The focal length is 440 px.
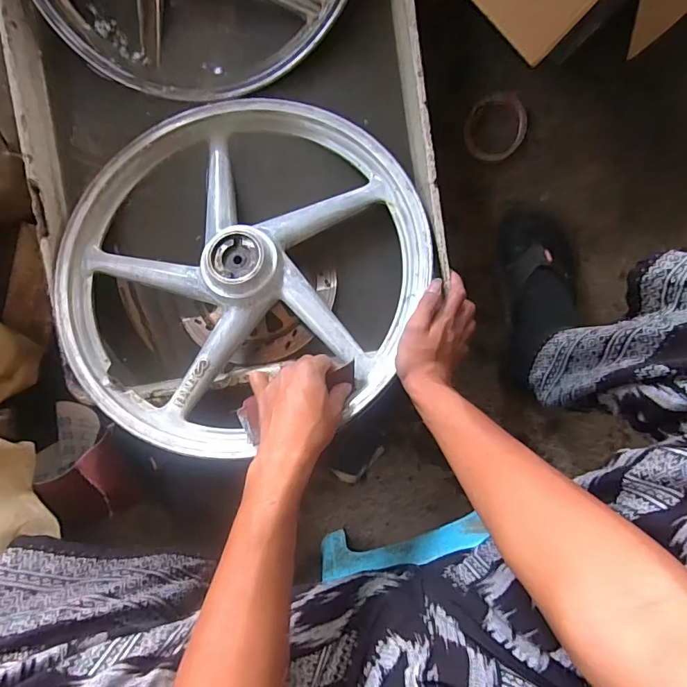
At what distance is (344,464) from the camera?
0.657m

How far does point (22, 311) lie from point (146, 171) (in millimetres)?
294

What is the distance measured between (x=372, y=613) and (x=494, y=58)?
0.694m

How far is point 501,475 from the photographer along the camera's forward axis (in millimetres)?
331

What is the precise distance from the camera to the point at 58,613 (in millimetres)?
382

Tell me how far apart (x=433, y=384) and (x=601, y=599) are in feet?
0.729

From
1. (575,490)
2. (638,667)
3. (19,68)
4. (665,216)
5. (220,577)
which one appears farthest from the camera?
(665,216)

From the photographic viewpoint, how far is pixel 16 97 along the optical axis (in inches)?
20.78

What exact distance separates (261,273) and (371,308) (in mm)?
184

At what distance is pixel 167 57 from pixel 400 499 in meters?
0.686

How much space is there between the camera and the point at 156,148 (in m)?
0.571

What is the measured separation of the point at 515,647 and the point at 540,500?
15.0cm

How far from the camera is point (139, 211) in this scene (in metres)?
0.576

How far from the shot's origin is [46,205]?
0.545 m

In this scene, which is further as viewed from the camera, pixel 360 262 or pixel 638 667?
pixel 360 262

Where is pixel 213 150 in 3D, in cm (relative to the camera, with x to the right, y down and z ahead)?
(-17.0, -25.3, 57.6)

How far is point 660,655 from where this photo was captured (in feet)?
0.697

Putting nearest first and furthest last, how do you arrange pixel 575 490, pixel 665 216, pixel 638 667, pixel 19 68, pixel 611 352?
pixel 638 667 < pixel 575 490 < pixel 611 352 < pixel 19 68 < pixel 665 216

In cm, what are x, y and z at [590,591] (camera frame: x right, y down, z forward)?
(13.9, 14.0, 24.8)

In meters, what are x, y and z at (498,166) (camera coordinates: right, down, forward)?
(0.221, -0.252, 0.628)

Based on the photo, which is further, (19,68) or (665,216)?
(665,216)

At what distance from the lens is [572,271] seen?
1.901ft
